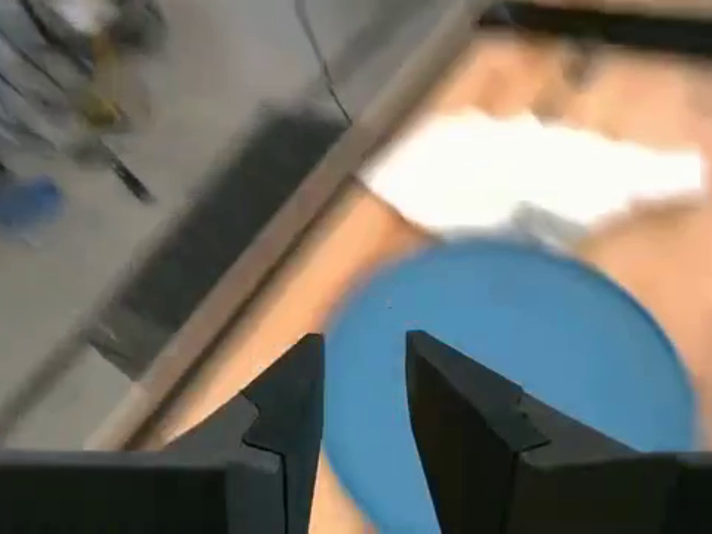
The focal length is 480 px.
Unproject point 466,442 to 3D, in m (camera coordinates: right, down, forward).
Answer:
(0.016, 0.026, 0.073)

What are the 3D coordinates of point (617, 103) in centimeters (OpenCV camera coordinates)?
(28.2, -17.7, 53.7)

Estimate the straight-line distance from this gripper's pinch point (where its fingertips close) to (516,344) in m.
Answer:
0.309

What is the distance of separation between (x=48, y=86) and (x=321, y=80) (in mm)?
1419

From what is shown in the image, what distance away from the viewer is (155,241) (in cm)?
80.4

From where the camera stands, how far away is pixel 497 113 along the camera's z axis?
0.553m

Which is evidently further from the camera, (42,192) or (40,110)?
(40,110)

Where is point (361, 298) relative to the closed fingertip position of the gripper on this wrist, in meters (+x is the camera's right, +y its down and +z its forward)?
(0.001, 0.007, 0.306)

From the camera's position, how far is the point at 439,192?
1.508ft

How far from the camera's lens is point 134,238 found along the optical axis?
1620mm

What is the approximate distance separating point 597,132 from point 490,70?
0.158 metres

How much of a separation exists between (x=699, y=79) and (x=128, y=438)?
66.9 cm

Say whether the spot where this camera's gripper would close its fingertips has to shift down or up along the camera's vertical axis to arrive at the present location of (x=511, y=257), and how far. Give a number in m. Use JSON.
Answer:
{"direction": "up", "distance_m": 0.028}

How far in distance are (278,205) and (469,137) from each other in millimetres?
409

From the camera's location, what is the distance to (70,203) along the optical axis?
69.59 inches

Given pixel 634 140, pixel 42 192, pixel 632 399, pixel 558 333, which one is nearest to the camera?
pixel 632 399

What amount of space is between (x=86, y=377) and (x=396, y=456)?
1290 mm

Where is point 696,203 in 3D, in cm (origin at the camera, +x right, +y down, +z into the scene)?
(30.4, -5.6, 44.8)

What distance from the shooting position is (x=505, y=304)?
1.343 ft

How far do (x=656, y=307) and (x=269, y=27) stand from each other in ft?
7.789

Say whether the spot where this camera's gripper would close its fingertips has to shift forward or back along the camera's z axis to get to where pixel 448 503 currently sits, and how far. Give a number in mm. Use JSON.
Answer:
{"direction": "back", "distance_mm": 29}

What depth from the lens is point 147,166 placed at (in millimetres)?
1827

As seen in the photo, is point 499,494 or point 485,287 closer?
point 499,494

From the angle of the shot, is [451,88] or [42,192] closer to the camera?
[451,88]

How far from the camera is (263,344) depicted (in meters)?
0.417

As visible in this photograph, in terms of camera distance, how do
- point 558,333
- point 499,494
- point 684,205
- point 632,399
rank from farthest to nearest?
point 684,205 > point 558,333 > point 632,399 > point 499,494

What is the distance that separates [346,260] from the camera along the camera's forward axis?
1.508 ft
